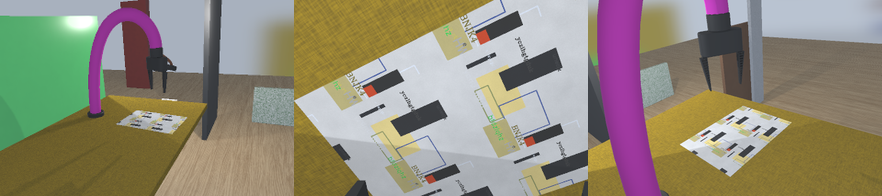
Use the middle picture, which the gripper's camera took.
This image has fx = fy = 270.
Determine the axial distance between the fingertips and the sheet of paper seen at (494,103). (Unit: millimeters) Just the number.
142

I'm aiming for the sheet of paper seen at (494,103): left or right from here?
right

